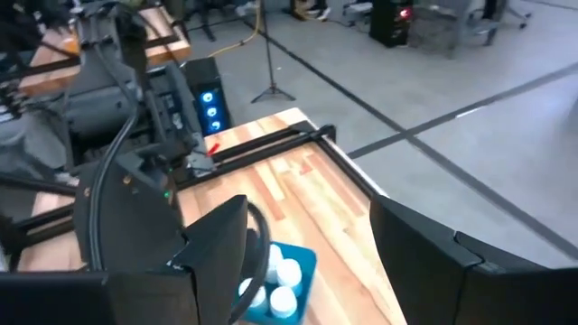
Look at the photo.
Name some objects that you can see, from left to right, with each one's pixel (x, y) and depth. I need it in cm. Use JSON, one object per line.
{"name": "black computer tower", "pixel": [203, 78], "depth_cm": 203.1}
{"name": "white bottle", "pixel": [259, 304], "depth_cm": 45.0}
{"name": "black tripod stand", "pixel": [272, 89], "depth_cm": 289.8}
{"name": "white bottle", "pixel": [283, 300], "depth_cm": 43.7}
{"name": "white bottle", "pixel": [289, 274], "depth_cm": 46.7}
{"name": "blue tray", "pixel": [306, 259], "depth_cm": 49.9}
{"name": "black computer tower", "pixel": [390, 23], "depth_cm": 331.7}
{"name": "office chair", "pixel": [435, 24], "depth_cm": 326.3}
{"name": "office chair", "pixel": [524, 17], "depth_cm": 358.0}

